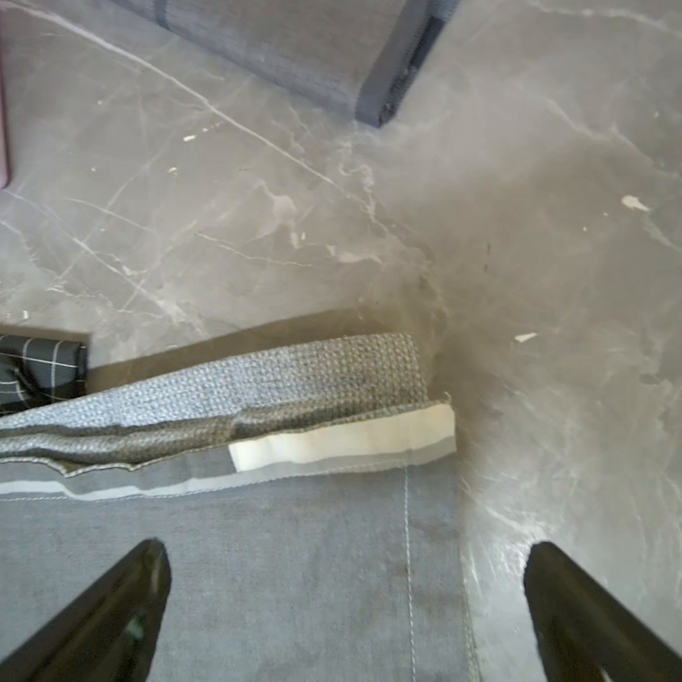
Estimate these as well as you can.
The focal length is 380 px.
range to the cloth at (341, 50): 178 mm
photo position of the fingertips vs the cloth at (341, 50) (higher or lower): lower
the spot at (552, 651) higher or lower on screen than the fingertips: lower
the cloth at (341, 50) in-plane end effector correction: right 1 mm, up 122 mm
